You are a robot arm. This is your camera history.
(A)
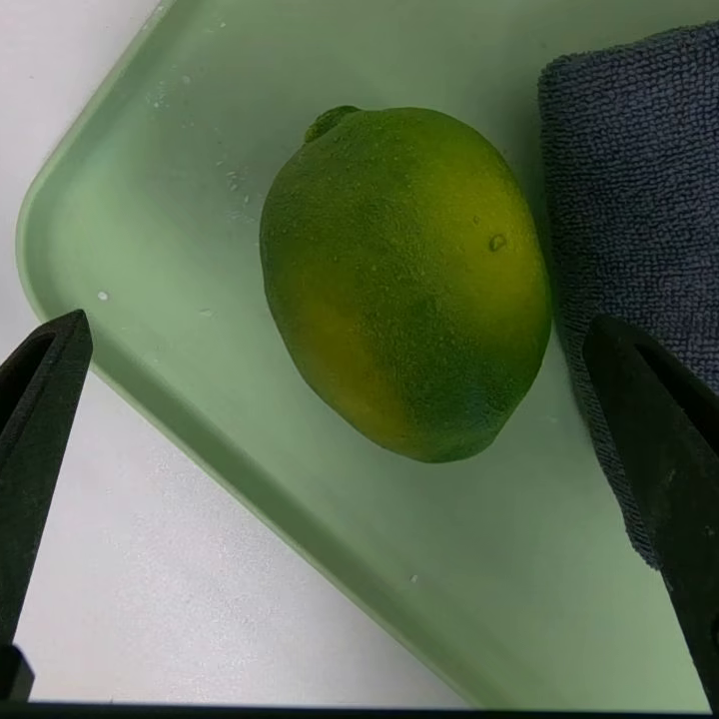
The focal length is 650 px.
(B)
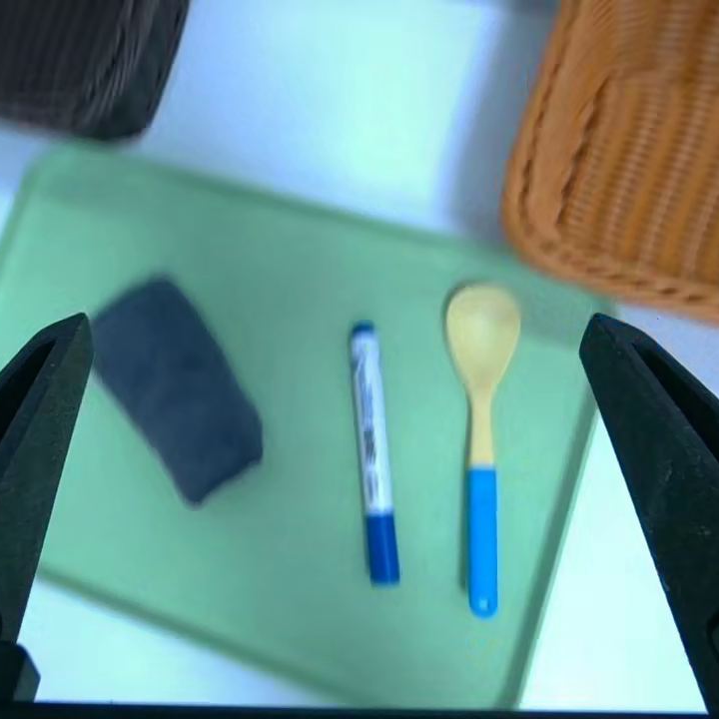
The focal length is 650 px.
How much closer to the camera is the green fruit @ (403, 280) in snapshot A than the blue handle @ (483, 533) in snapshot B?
22.0 cm
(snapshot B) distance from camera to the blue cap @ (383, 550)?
35.2 cm
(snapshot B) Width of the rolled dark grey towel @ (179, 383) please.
6.4 cm
